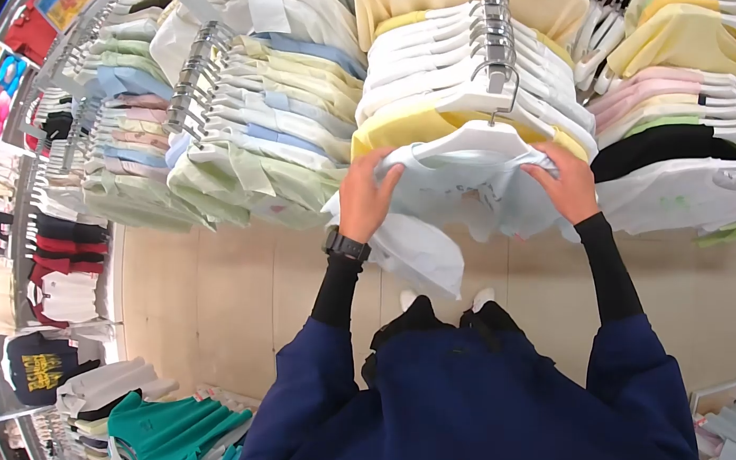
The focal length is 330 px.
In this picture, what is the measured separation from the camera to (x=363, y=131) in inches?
20.92

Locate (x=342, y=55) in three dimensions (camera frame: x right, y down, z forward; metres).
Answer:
(-0.071, -0.365, 0.616)

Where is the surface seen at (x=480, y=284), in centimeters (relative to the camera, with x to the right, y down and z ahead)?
(50.9, 25.3, 140.7)

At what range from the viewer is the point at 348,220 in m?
0.420

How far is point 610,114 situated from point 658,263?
1377 millimetres

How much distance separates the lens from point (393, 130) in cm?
50.8

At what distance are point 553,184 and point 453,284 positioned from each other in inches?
10.07

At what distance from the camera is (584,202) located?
13.89 inches

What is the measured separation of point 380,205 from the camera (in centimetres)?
42.8

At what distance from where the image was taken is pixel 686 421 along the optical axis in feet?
0.545

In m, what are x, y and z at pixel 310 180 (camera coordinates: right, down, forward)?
(-0.101, -0.085, 0.554)

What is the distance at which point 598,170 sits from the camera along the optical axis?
1.809 ft

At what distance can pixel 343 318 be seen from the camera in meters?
0.431

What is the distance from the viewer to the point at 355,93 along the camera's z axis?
0.691 m
